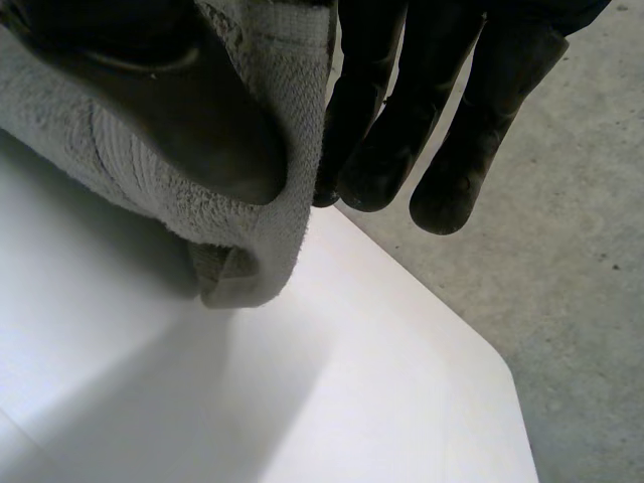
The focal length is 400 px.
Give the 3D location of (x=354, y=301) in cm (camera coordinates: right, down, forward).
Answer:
(4.1, 7.1, 44.9)

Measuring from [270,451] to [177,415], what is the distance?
57mm

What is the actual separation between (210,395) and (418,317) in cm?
36.1

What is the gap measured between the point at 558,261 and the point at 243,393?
1.741 ft

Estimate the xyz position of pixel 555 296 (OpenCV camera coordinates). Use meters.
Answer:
(0.359, 0.088, 0.596)

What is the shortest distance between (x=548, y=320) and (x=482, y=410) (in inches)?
9.69

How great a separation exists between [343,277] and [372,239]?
7.74 inches

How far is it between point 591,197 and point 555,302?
162 mm

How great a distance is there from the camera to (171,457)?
0.187 metres

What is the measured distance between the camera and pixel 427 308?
0.581 meters

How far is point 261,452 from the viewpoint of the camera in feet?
0.718

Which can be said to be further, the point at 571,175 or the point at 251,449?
the point at 571,175

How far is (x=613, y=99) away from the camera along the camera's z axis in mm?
519

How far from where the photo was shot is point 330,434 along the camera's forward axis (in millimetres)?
266

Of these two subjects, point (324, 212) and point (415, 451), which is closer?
point (415, 451)

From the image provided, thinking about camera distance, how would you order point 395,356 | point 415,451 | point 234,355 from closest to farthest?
1. point 234,355
2. point 415,451
3. point 395,356

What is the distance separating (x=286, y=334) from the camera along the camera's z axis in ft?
1.035

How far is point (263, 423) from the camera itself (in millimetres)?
237

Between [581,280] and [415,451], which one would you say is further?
[581,280]

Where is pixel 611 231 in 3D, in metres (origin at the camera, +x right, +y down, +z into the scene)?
(0.413, -0.009, 0.554)

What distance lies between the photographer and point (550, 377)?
0.625 meters

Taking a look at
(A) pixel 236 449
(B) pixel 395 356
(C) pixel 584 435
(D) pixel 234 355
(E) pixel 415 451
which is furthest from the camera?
(C) pixel 584 435

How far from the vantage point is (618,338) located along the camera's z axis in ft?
1.908
